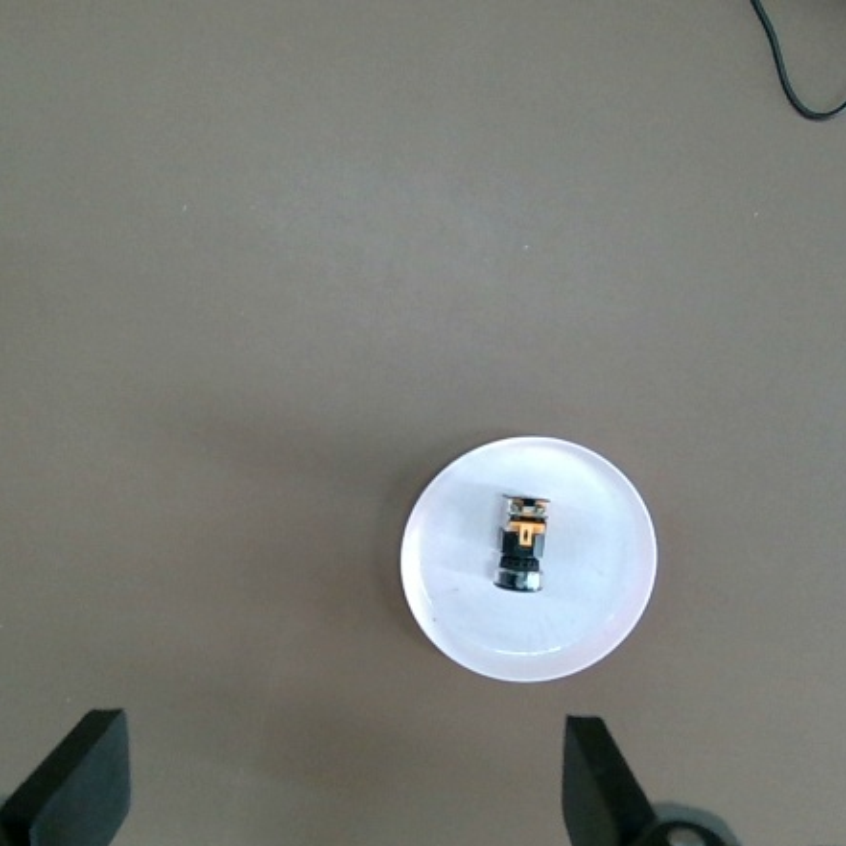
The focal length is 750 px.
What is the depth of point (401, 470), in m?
0.547
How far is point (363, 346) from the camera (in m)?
0.531
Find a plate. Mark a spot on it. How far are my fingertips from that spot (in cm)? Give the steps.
Where the fingertips would meet: pixel (352, 733), depth ≈ 16.4 cm
Plate: pixel (543, 634), depth ≈ 55.9 cm
Forward = object depth - fingertip depth = 55.9 - 16.4 = 39.5 cm
Right of the fingertips ≈ 11.8 cm
Down from the fingertips ≈ 6.9 cm
Straight-line distance = sqrt(forward^2 + right^2 + down^2) = sqrt(39.5^2 + 11.8^2 + 6.9^2) = 41.8 cm
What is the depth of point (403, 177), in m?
0.511
